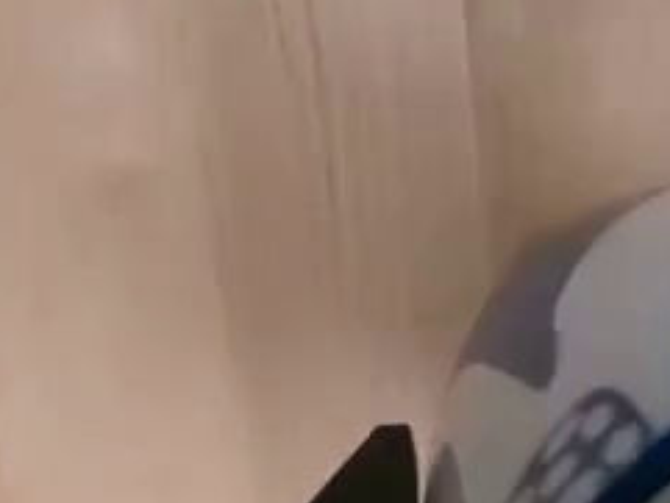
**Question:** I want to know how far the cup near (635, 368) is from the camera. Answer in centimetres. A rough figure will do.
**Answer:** Estimated at 7 centimetres.

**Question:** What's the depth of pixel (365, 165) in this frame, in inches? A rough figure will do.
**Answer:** It's 6 inches away.

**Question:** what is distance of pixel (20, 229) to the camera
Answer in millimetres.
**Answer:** Maybe 153 millimetres.

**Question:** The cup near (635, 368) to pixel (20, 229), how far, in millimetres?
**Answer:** Around 112 millimetres, point to point.

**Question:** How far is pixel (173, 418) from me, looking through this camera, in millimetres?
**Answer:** 157 millimetres.

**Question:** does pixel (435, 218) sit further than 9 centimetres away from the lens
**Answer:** Yes.

